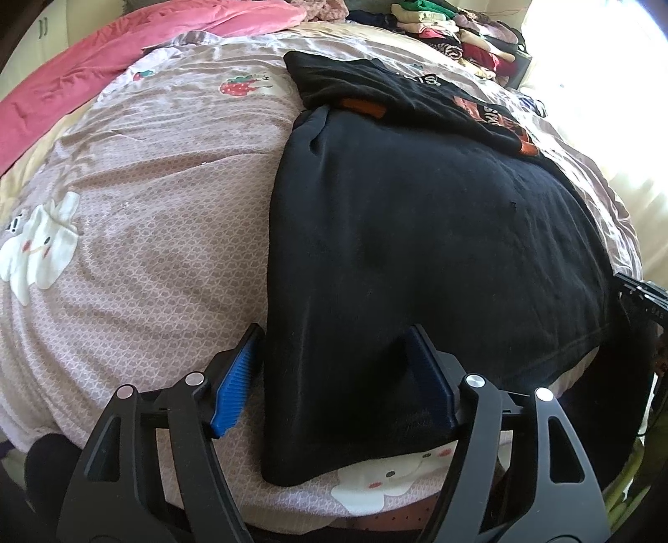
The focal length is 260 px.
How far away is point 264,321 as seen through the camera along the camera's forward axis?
11.0cm

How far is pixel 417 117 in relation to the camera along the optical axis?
0.706ft

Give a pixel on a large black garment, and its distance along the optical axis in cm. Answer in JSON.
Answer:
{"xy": [418, 251], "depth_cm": 13.4}

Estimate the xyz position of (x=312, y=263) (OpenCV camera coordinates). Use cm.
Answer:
(-0.9, -0.1, 11.1)

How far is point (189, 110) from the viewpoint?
0.198 m

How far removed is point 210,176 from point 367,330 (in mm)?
127

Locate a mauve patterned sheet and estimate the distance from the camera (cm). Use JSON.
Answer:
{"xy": [146, 209], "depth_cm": 12.3}

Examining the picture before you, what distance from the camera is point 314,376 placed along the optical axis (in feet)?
0.314

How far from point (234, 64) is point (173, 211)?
12.25 inches

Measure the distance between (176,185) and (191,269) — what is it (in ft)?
0.209

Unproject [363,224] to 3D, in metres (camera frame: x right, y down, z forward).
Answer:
(0.016, -0.021, 0.132)

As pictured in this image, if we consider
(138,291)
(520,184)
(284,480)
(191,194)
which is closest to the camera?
(284,480)

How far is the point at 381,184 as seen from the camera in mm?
150

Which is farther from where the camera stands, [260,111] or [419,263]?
[260,111]

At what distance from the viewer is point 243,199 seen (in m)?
0.135

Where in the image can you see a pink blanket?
[105,59]

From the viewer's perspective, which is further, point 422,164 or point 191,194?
point 422,164

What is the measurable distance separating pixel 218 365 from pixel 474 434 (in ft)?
0.275

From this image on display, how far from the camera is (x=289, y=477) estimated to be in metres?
0.077

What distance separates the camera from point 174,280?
0.108 meters
